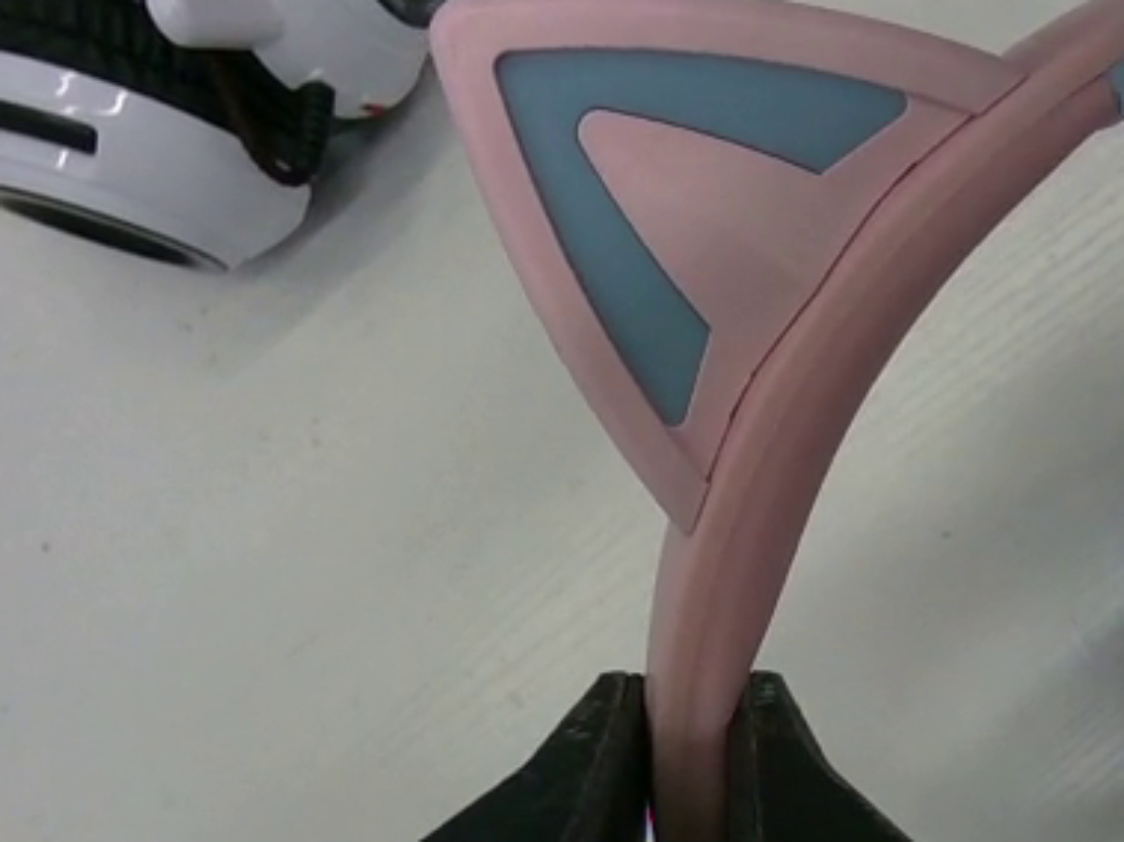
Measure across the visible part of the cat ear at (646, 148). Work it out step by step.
True span: about 4.0 cm
Edge pixels: (449, 3), (822, 277)
Apparent span = sqrt((822 - 449)^2 + (277 - 3)^2) = 463 px
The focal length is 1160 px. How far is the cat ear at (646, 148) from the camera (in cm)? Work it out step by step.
Distance from the camera = focal length * true span / apparent span = 1160 * 4.0 / 463 = 10.0 cm
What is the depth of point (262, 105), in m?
0.294
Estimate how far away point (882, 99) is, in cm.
10.5
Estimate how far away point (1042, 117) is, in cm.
10.6
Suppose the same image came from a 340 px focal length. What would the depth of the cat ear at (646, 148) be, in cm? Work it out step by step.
Distance from the camera = focal length * true span / apparent span = 340 * 4.0 / 463 = 2.9 cm
